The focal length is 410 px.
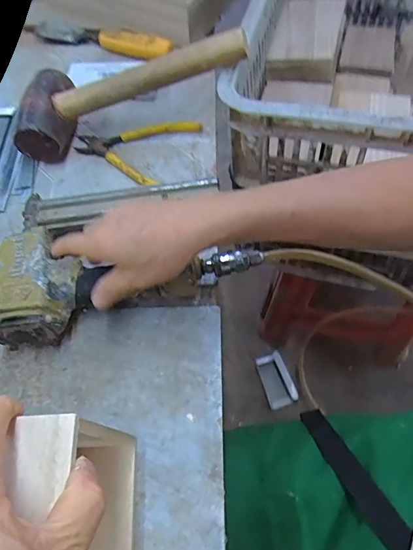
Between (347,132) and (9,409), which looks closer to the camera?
(9,409)

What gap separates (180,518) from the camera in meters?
0.333

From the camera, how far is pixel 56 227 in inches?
16.98

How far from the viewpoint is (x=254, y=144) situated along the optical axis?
45.5cm

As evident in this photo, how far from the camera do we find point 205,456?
35.4 cm

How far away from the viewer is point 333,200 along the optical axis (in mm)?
298

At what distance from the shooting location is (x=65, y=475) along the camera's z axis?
0.204 metres

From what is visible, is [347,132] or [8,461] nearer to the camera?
[8,461]

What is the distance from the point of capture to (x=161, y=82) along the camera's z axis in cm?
45.3

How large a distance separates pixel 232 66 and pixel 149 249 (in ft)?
0.820

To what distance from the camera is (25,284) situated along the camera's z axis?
0.368 m

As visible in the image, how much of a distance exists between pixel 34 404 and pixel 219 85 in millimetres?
369

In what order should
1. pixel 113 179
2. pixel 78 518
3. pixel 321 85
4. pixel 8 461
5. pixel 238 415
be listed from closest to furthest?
1. pixel 78 518
2. pixel 8 461
3. pixel 113 179
4. pixel 321 85
5. pixel 238 415

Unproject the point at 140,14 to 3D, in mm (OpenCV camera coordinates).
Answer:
(-92, -365, 569)

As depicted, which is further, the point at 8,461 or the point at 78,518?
the point at 8,461

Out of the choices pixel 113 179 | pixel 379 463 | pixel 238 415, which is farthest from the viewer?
pixel 238 415

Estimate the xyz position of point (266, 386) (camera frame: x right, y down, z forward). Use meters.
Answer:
(0.148, 0.276, 1.005)

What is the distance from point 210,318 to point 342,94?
353 mm

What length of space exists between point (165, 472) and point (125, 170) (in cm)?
33.5

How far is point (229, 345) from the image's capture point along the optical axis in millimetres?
1068

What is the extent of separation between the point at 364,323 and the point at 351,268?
54.6cm

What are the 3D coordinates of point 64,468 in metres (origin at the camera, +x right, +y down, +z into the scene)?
(-0.072, 0.098, 0.206)

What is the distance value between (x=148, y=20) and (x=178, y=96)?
0.441 feet
